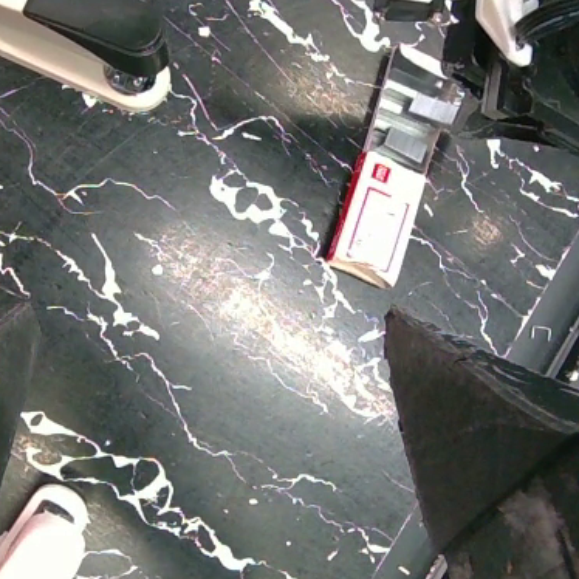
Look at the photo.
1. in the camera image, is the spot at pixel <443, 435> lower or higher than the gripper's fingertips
lower
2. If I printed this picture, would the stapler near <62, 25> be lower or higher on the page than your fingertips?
higher
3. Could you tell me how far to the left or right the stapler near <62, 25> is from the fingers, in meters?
left 0.067
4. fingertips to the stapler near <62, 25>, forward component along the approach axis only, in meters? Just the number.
0.166
